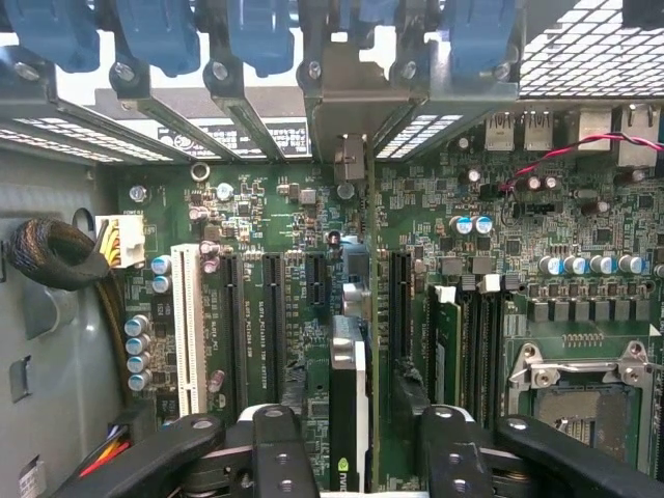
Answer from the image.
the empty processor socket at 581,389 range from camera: 208 millimetres
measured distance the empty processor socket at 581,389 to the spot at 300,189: 176 millimetres
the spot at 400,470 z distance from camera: 212 millimetres
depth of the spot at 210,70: 86 millimetres
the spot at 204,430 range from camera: 94 millimetres
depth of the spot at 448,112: 100 millimetres
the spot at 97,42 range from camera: 81 millimetres
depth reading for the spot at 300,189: 198 millimetres
